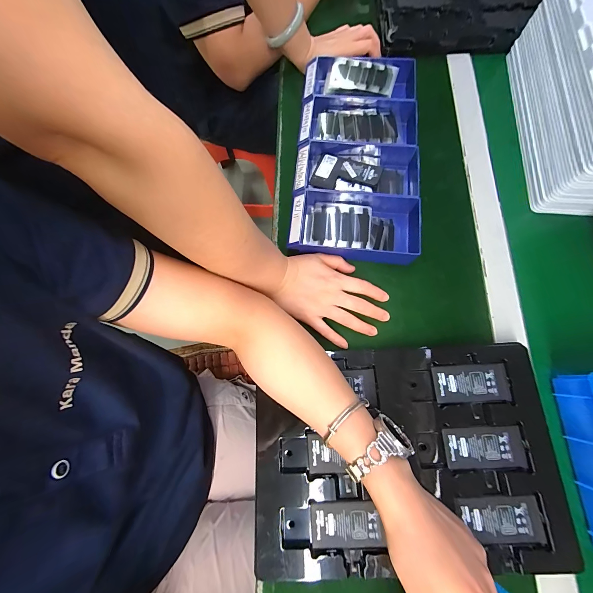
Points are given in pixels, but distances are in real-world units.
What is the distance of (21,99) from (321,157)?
0.366m

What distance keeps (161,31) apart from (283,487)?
75.9cm

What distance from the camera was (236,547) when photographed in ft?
1.299

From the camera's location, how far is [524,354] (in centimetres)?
33.6

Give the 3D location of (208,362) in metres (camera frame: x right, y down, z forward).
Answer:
(-0.208, 0.157, 0.653)

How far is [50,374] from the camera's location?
197mm

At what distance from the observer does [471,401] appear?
327 mm

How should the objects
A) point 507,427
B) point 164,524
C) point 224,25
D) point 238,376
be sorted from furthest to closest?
point 238,376 → point 224,25 → point 164,524 → point 507,427

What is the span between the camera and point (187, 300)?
0.262 meters

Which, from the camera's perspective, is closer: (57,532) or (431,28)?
(57,532)

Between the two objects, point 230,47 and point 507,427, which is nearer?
point 507,427

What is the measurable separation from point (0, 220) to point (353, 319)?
0.332 metres

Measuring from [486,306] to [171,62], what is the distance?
2.452 ft

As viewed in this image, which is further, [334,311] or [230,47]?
[230,47]

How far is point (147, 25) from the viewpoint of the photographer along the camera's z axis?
489 mm

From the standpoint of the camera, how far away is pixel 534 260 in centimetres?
49.4

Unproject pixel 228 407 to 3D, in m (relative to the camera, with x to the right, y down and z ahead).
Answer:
(-0.126, 0.206, 0.514)

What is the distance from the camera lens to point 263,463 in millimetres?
318

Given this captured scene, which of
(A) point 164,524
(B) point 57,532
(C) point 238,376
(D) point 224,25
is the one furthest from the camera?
(C) point 238,376

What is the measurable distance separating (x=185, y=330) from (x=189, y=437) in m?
0.200

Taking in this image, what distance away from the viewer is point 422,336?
374 mm

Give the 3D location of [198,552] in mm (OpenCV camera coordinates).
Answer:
(-139, 363, 392)

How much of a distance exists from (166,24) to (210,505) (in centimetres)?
82.7
